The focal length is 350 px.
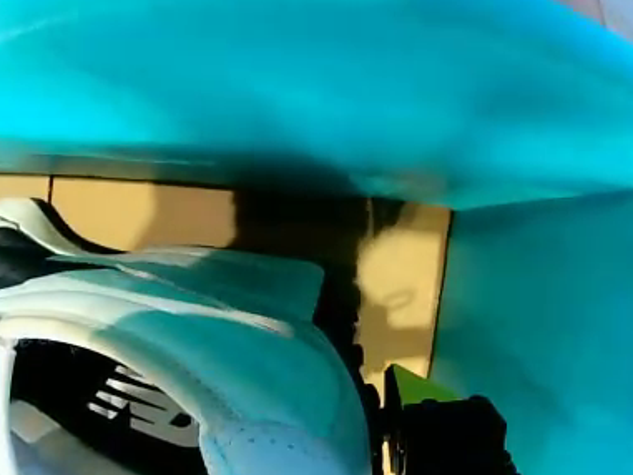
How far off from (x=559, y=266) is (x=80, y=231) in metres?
0.204

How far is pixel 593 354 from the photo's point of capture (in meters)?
0.065

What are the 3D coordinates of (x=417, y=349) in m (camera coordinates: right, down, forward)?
(0.048, 0.055, 0.160)

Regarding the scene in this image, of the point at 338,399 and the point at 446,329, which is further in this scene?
the point at 446,329

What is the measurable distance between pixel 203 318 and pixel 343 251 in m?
0.087

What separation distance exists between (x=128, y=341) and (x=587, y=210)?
0.119 meters

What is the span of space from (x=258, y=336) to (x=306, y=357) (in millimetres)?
13

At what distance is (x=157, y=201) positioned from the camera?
0.154m

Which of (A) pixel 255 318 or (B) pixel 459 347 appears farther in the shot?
(B) pixel 459 347

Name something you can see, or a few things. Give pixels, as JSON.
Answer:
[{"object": "heel collar", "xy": [263, 426]}]

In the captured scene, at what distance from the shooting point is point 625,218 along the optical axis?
5.9 cm

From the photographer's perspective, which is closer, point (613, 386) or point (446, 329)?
point (613, 386)

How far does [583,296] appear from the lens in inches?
2.83

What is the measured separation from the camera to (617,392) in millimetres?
53

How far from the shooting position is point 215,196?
155 millimetres

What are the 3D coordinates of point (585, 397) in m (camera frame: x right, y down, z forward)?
(0.068, 0.042, 0.064)

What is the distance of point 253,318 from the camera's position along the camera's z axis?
0.086 metres

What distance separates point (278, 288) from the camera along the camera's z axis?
112 mm
